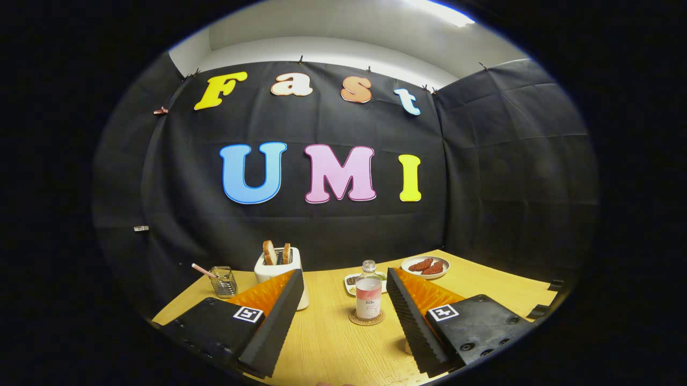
What distance is the spot at (443, 303) from the camera at, in millimetres? Leave out the unit.

77

What depth would a depth sensor at the camera report for the spot at (468, 254), in millimetres? Leave out the unit.

962

Does the camera see the spot at (363, 95) from a shorter distance than the spot at (346, 309)? Write 1 for yes and 0 for no.

0

the depth at the spot at (378, 148), in millimetres? Leave out the unit.

898

What distance is the spot at (203, 241) from the camera at, in millimetres? Leave out the unit.

555

